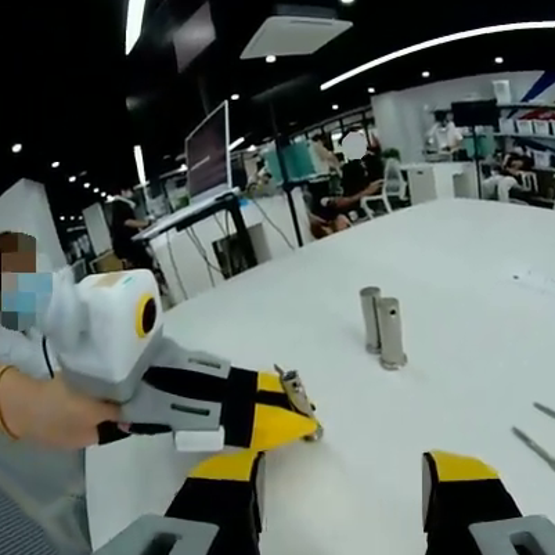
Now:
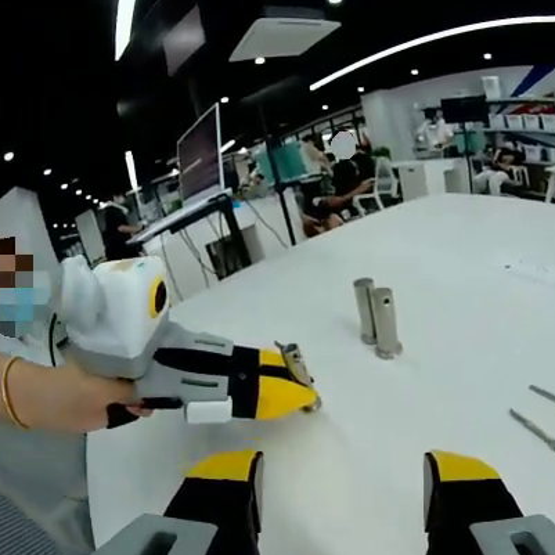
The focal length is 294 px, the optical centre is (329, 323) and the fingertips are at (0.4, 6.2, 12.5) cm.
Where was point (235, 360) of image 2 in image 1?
[231, 384]
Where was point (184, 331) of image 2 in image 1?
[178, 348]
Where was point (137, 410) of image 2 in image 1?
[128, 429]
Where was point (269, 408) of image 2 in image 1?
[265, 439]
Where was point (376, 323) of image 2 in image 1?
[381, 334]
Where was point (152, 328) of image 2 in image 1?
[140, 349]
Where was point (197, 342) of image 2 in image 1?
[191, 361]
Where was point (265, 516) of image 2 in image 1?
[266, 520]
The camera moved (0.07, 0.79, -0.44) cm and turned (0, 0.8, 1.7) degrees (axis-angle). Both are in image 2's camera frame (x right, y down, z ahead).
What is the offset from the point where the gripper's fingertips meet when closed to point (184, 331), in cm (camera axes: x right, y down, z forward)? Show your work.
Match in image 1: (178, 348)
Lens distortion: too large to triangulate
Estimated depth ~ 21.8 cm
Right of the camera ~ -11.7 cm
Down from the camera ~ 0.6 cm
Offset = (right, down, depth) - fingertips = (-11.7, 0.6, 21.8) - (0.4, 6.2, 12.5) = (-12.1, -5.6, 9.3) cm
Between the fingers? no
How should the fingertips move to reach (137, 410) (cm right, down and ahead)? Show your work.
Match in image 1: (128, 429)
Lens distortion: too large to triangulate
Estimated depth ~ 17.7 cm
Right of the camera ~ -14.2 cm
Down from the camera ~ 6.4 cm
Offset = (right, down, depth) - fingertips = (-14.2, 6.4, 17.7) - (0.4, 6.2, 12.5) = (-14.6, 0.2, 5.2) cm
Between the fingers? no
